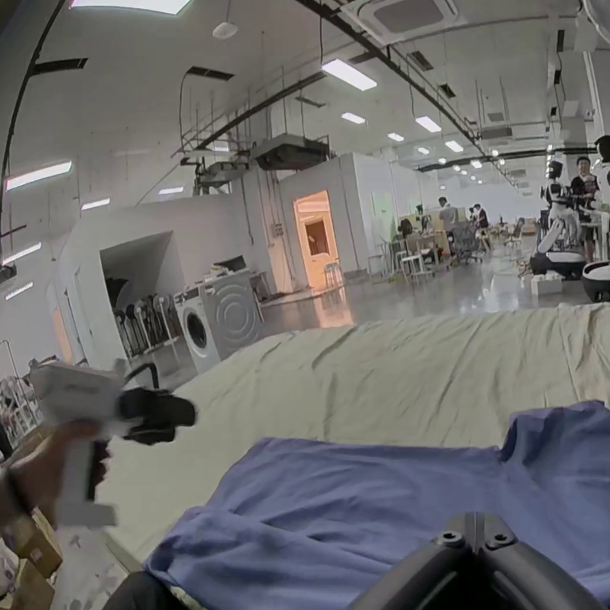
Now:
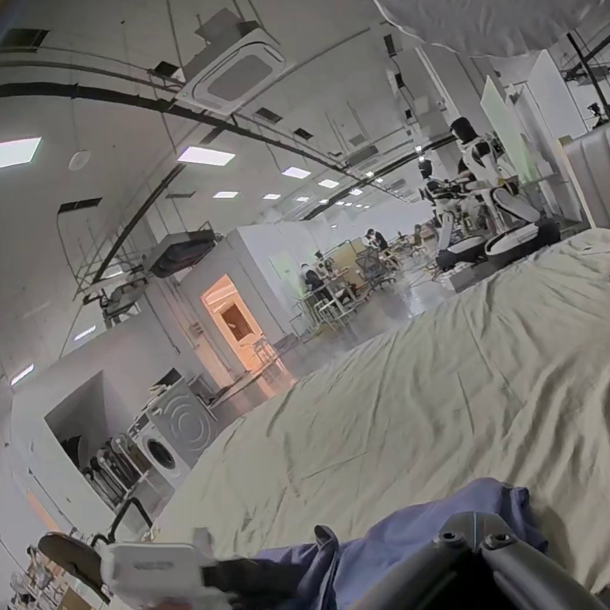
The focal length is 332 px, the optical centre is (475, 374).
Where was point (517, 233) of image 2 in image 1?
out of view
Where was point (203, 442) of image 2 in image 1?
[242, 337]
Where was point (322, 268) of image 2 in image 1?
[418, 222]
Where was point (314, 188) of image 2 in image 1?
[439, 145]
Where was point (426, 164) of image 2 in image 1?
[556, 166]
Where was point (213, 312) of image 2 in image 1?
[299, 220]
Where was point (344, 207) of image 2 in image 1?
[458, 173]
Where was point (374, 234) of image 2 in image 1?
[478, 210]
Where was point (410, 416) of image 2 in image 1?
[482, 422]
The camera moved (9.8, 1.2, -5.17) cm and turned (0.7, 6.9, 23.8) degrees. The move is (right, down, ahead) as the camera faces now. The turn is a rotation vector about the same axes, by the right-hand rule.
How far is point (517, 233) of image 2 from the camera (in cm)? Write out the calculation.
In image 1: out of view, so can't triangulate
Depth ~ 286.5 cm
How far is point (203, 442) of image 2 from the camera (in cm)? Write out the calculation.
In image 1: (242, 337)
Lens distortion: too large to triangulate
Depth ~ 220.9 cm
